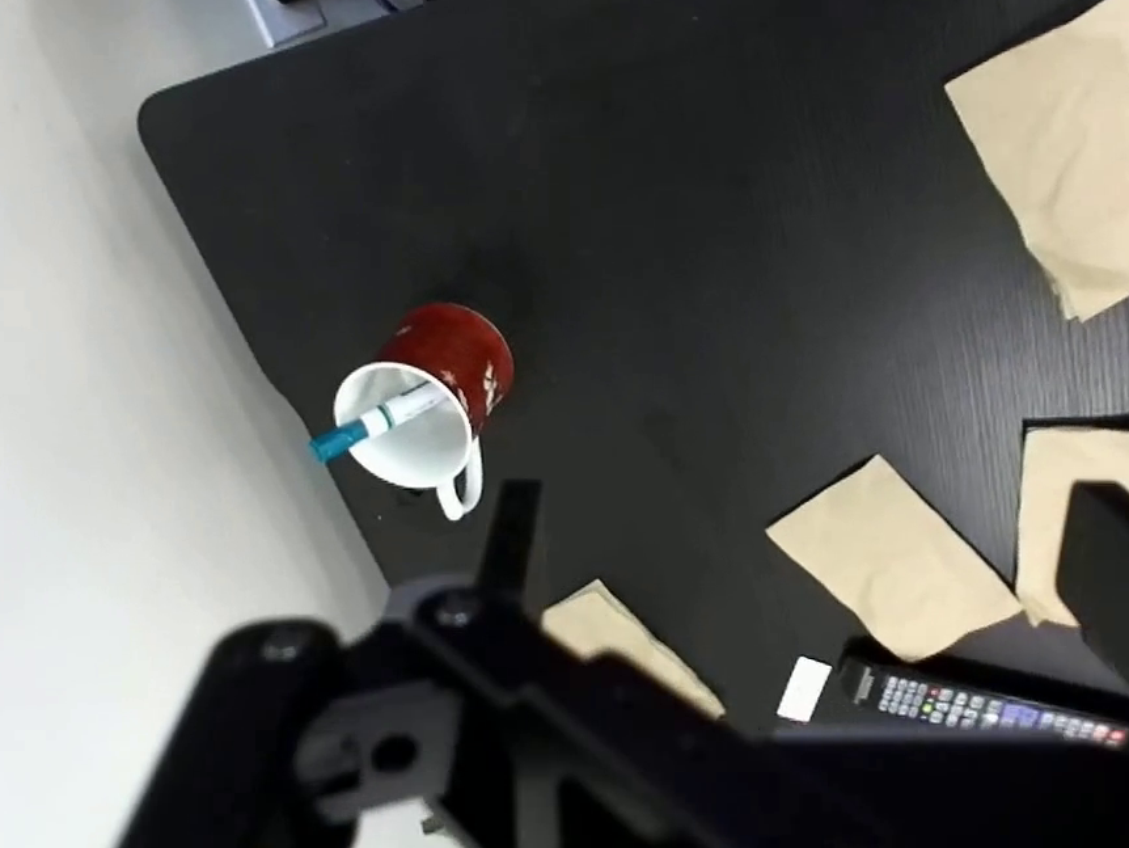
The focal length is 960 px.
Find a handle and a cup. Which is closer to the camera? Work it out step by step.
Handle: pixel (457, 505), depth: about 69.6 cm
Cup: pixel (445, 350), depth: about 62.2 cm
Comparison: 62.2 < 69.6
Closer to the camera: cup
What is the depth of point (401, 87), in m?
0.59
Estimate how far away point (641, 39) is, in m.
0.56
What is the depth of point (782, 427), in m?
0.67
